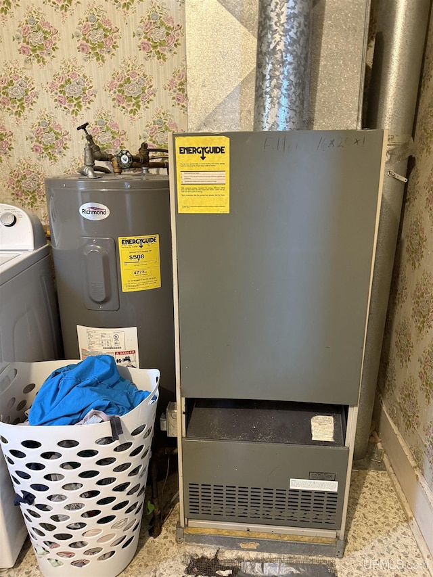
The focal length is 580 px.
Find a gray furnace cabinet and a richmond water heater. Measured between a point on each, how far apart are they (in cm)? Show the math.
Gray furnace cabinet: pixel (271, 330), depth ≈ 161.4 cm
Richmond water heater: pixel (114, 268), depth ≈ 184.6 cm
Offset in the image plane ≈ 51.2 cm
Depth offset = 184.6 - 161.4 = 23.2 cm
Total distance = √(offset in the image plane² + depth offset²) = √(51.2² + 23.2²) = 56.2 cm
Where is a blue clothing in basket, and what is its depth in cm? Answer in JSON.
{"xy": [84, 392], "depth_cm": 159.6}
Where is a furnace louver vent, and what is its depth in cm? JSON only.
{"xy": [262, 504], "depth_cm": 179.3}
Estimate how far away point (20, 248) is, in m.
1.956
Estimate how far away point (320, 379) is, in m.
1.643
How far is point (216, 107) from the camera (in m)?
1.681
